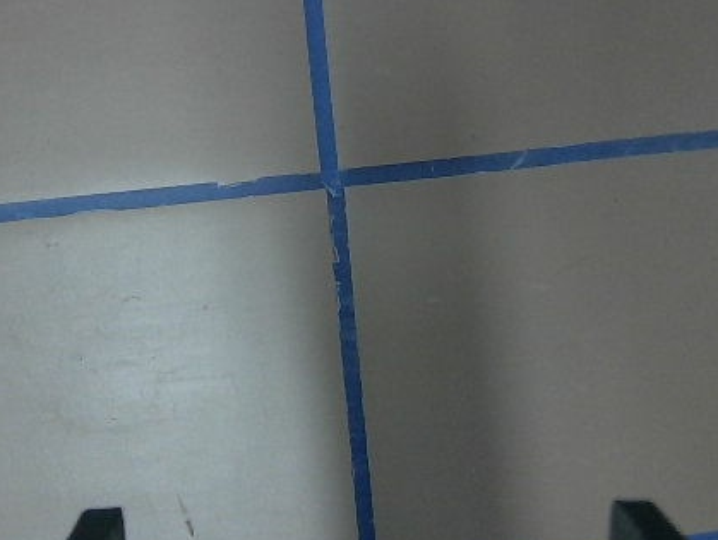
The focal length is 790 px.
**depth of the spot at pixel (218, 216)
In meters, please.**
0.435

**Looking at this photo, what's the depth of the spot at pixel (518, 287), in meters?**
0.459

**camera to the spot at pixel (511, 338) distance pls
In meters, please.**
0.465

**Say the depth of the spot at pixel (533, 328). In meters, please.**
0.465

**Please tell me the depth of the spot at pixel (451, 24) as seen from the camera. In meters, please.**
0.428

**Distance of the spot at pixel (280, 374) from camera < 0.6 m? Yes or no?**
Yes

